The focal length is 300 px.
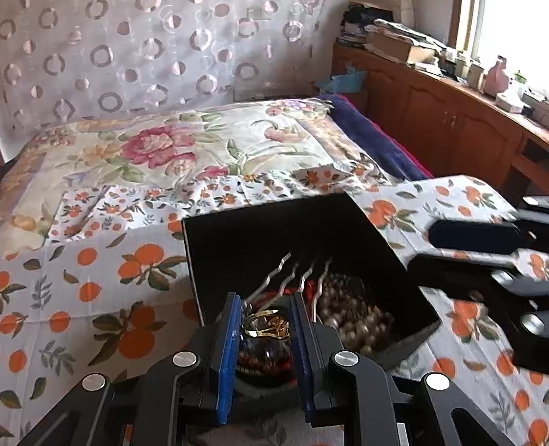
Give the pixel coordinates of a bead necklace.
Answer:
(356,314)

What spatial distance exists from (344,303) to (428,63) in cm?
178.4

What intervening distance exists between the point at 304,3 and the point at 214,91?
2.904 feet

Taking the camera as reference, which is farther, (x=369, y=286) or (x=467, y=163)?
(x=467, y=163)

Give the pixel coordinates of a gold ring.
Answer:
(268, 326)

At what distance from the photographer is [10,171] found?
750mm

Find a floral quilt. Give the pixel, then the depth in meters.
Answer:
[178,149], 0.951 meters

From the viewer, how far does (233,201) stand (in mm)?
742

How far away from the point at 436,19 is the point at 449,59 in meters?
0.350

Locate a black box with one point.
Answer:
[216,246]

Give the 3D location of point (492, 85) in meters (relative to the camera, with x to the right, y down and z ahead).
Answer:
(1.114, -0.700, 1.114)

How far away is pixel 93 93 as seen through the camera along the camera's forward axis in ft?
5.038

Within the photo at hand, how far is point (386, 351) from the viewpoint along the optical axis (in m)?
0.133

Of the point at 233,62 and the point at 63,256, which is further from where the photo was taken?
the point at 233,62

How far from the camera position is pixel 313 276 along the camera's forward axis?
209mm

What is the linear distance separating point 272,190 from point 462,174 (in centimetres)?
105.9

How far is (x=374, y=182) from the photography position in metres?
0.804

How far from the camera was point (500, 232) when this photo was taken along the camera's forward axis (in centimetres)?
12.1

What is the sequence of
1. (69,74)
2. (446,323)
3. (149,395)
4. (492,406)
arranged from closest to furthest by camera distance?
(149,395) < (492,406) < (446,323) < (69,74)

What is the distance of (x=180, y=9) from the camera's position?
142.5 cm

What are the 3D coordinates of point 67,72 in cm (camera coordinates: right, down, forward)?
(-128.2, -94.8, 136.8)
